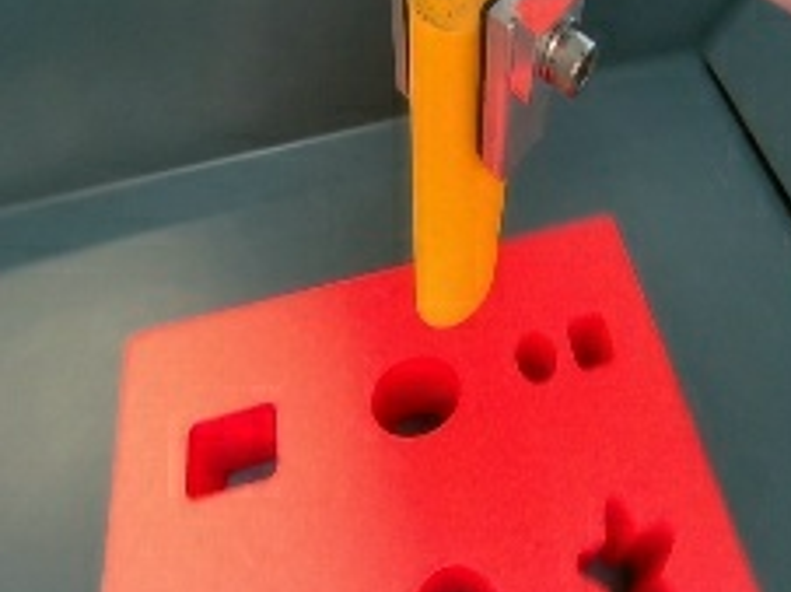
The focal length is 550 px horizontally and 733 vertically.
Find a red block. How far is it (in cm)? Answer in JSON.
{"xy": [299, 478], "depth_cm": 20.9}
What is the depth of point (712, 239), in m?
0.321
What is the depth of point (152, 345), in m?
0.234
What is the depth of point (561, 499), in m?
0.207
